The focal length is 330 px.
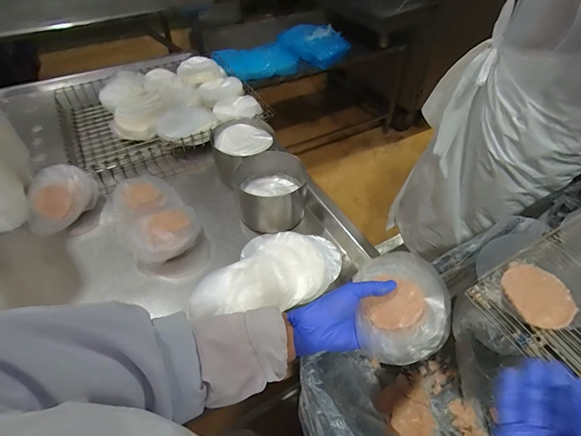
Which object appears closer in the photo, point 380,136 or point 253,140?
point 253,140

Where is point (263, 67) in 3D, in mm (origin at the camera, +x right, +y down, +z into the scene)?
(-136, -746, 1628)

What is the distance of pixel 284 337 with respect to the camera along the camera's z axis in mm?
377

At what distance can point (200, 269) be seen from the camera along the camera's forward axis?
62.9cm

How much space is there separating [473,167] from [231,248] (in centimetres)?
59.9

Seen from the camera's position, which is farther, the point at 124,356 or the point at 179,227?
the point at 179,227

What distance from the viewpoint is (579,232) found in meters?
0.42

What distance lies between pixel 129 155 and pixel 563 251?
2.786 ft

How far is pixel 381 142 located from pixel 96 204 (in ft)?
6.36

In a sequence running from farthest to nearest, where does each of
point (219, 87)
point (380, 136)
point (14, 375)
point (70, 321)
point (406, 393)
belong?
point (380, 136) > point (219, 87) > point (406, 393) > point (70, 321) > point (14, 375)

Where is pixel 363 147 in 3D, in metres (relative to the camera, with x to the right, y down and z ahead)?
(0.498, -0.482, 2.247)

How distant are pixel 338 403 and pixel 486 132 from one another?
0.66 metres

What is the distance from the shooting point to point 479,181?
787 millimetres

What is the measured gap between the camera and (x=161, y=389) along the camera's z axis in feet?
1.04

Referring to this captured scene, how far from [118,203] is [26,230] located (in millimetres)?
194

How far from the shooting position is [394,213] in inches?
45.34

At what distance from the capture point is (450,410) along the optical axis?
62.0cm

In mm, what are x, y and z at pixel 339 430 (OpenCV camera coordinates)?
(59, 253, 392)

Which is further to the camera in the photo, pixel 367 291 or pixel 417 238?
pixel 417 238

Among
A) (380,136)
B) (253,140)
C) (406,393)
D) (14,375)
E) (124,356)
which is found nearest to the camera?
(14,375)

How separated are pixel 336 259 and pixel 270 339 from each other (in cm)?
30.2

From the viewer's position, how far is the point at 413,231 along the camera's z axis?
3.533 feet

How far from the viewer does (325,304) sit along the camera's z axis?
406 millimetres
